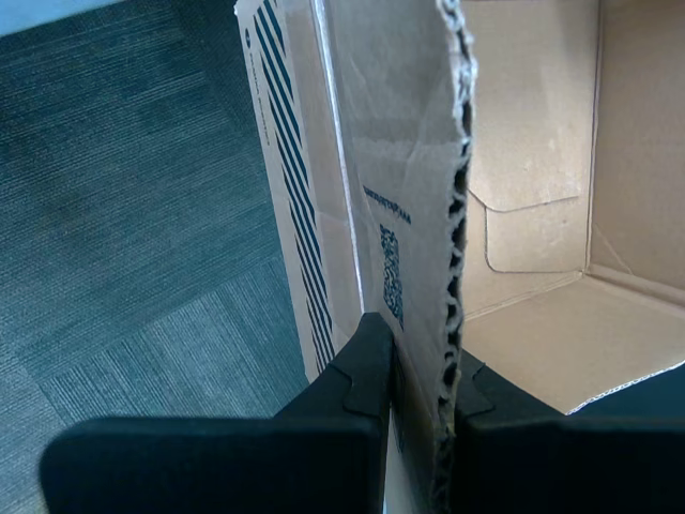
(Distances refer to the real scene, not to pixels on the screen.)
The vector from pixel (x=198, y=285) to pixel (x=28, y=181) has a length of 11 centimeters.
Out of pixel (x=28, y=181) and pixel (x=198, y=285), the one further from the camera is pixel (x=198, y=285).
In the real scene, pixel (x=95, y=336) and pixel (x=261, y=366) are separated by 11 centimeters, point to point.
Of pixel (x=95, y=336) and pixel (x=282, y=347), the more remote from the camera is pixel (x=282, y=347).
Pixel (x=89, y=145) sits 25 centimeters from the camera.
From where the picture was taken, pixel (x=261, y=366) is about 31 centimeters away.
The camera sees pixel (x=182, y=247) at a depth of 28 centimeters.
